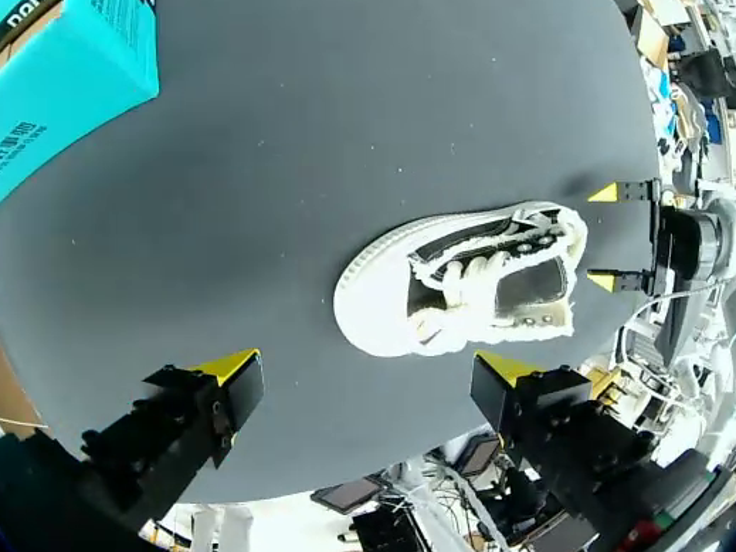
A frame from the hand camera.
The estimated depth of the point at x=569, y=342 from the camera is 372 mm.
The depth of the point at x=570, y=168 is 288 mm.
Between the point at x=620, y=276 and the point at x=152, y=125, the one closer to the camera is the point at x=152, y=125.
